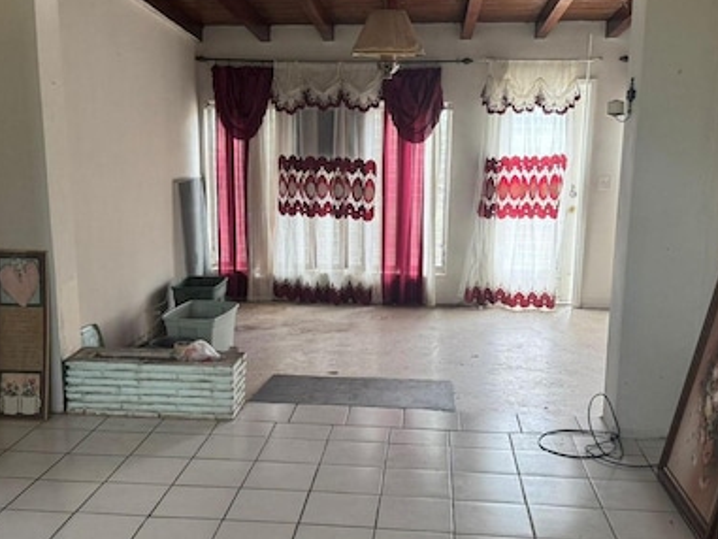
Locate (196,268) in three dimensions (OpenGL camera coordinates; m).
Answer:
(-1.47, 0.01, -6.81)

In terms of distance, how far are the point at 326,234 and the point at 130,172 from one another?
7.35ft

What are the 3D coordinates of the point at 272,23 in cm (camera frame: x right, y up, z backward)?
(-76, 214, -669)

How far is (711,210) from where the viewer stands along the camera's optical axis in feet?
11.6

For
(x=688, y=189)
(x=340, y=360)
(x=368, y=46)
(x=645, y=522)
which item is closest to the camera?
(x=645, y=522)

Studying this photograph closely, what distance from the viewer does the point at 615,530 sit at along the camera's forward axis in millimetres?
2828

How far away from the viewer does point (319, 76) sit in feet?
22.5

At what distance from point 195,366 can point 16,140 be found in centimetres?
145

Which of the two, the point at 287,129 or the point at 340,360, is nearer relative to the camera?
the point at 340,360

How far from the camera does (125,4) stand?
522cm

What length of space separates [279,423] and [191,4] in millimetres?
3536

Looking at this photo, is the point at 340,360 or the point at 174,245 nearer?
the point at 340,360

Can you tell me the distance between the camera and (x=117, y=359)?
3.97 m

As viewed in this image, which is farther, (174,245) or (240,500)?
(174,245)

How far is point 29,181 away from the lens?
381 centimetres

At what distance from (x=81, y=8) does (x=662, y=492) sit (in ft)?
13.3

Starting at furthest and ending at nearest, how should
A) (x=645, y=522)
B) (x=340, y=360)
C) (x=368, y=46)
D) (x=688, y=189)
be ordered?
(x=340, y=360)
(x=368, y=46)
(x=688, y=189)
(x=645, y=522)

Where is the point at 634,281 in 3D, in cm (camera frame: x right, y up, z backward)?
(130, -6, -362)

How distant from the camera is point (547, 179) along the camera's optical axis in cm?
685

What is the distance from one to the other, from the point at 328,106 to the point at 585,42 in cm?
230

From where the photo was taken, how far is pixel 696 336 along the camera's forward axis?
3.61 m

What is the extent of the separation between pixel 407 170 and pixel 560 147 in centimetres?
136

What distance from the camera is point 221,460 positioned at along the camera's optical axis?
339 centimetres
